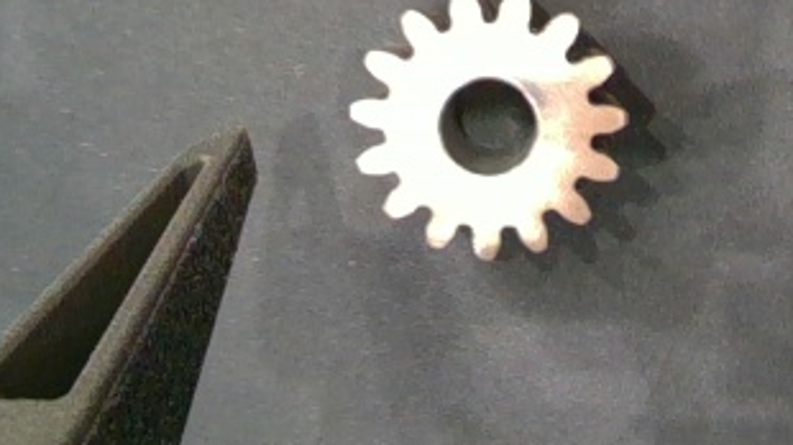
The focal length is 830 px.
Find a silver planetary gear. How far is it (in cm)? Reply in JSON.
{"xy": [487, 70], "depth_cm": 12.5}
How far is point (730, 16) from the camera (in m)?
0.15
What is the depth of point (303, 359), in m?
0.16
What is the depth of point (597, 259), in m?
0.16
